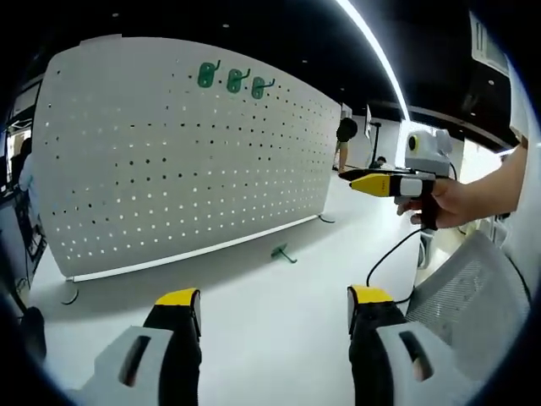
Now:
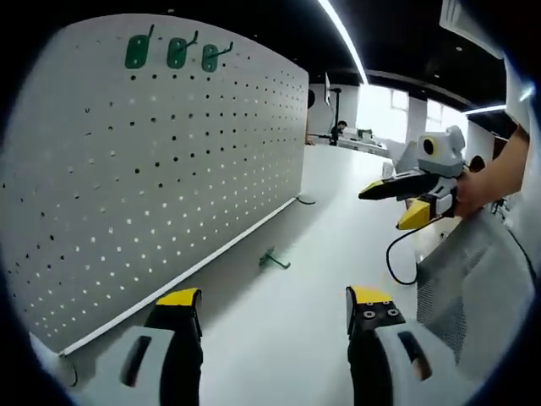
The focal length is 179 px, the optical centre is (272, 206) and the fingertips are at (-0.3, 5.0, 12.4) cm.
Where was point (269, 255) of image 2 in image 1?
[281, 250]
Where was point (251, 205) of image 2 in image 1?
[276, 210]
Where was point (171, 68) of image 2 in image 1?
[229, 92]
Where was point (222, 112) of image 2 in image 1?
[263, 131]
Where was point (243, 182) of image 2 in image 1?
[272, 188]
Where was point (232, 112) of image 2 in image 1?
[270, 132]
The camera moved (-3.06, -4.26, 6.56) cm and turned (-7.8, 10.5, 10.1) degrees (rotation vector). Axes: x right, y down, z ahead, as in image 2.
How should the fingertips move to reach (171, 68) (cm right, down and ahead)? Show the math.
Same point in image 1: (229, 92)
Lens distortion: too large to triangulate
Depth by eye ≈ 13.3 cm
Right of the camera ≈ -11.5 cm
Down from the camera ≈ -15.7 cm
Offset = (right, down, depth) − fingertips = (-11.5, -15.7, 13.3) − (-0.3, 5.0, 12.4) = (-11.2, -20.7, 0.9) cm
Between the fingers? no
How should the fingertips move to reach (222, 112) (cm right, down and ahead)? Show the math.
Same point in image 1: (263, 131)
Lens distortion: too large to triangulate
Depth by eye ≈ 22.3 cm
Right of the camera ≈ -7.1 cm
Down from the camera ≈ -13.4 cm
Offset = (right, down, depth) − fingertips = (-7.1, -13.4, 22.3) − (-0.3, 5.0, 12.4) = (-6.8, -18.4, 9.9) cm
Between the fingers? no
